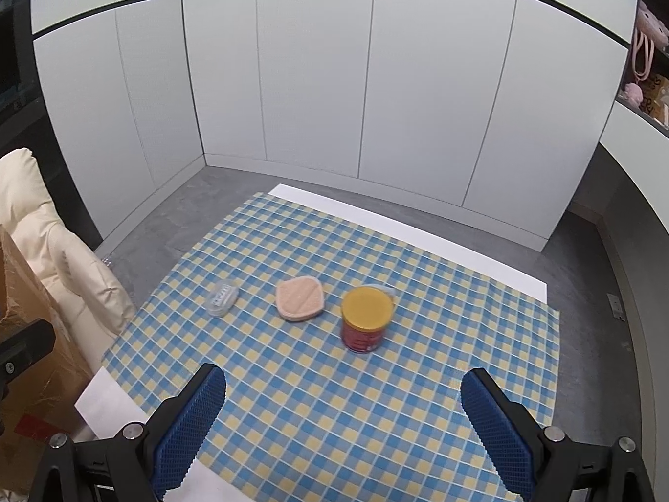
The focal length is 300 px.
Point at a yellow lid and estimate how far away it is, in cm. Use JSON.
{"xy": [367, 319], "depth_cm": 31.6}
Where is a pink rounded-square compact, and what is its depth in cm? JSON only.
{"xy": [300, 299], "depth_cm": 38.2}
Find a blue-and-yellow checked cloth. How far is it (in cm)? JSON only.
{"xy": [340, 416], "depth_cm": 30.6}
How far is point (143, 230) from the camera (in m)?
1.164
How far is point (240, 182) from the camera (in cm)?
139.1
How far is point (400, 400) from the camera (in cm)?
31.9
